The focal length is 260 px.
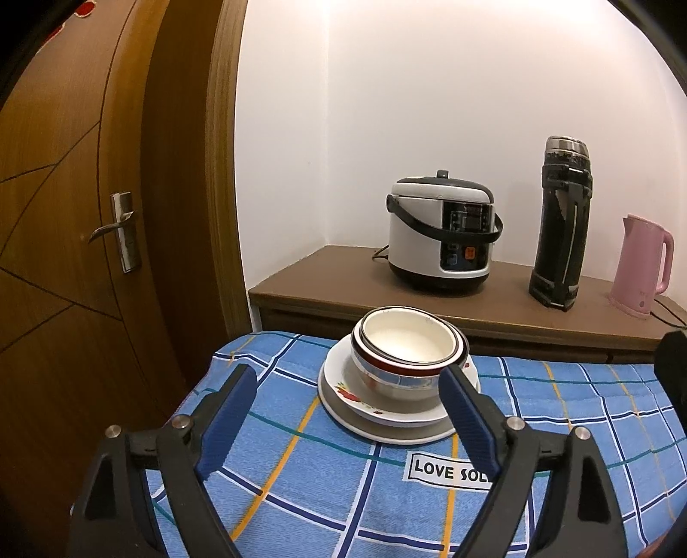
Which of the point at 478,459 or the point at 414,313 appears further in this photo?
the point at 414,313

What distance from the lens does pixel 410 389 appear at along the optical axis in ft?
0.755

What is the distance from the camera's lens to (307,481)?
18.9cm

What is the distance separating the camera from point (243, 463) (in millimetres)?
199

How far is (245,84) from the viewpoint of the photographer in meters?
0.330

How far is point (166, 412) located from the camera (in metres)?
0.483

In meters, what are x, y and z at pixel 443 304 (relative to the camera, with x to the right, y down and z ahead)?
(0.163, 0.014, 0.420)

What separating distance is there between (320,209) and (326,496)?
70.5 cm

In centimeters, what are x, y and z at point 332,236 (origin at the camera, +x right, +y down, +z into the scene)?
(-4.1, -18.5, 80.7)

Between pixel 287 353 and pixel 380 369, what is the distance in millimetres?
179

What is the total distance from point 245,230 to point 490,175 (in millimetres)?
639

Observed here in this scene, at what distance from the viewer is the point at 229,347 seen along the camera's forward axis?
0.387 meters

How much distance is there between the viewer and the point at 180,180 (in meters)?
0.337

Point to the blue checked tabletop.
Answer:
(507,512)

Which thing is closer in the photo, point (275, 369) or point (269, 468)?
point (269, 468)

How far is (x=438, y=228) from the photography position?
1.293 feet

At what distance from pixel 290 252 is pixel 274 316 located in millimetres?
188

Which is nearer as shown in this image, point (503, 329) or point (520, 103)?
point (503, 329)
